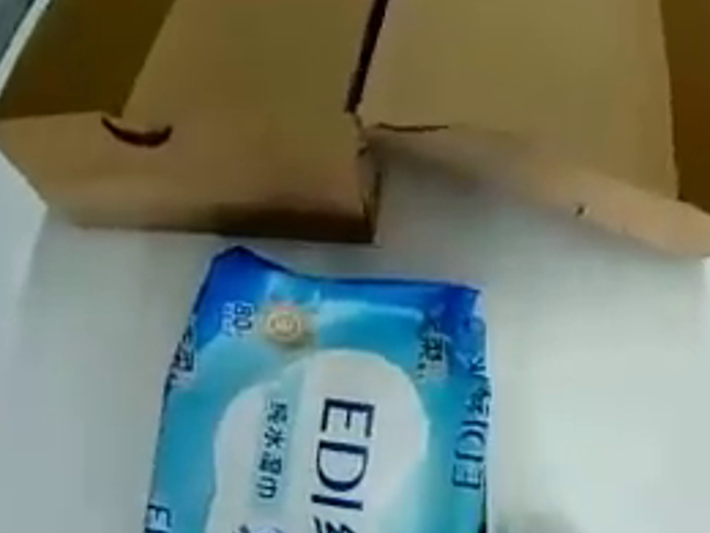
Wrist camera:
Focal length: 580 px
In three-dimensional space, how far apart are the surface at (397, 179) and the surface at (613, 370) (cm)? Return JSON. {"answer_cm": 13}
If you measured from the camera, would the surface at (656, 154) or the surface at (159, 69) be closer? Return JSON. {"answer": "surface at (656, 154)"}
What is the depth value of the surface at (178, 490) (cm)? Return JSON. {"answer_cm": 19}
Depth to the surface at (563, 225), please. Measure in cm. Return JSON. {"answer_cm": 24}
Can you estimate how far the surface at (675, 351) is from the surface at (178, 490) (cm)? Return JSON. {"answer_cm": 21}
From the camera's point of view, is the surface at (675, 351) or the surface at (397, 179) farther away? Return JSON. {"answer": "surface at (397, 179)"}
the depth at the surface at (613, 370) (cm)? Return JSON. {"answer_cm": 22}
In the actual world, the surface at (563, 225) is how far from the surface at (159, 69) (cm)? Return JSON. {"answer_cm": 23}
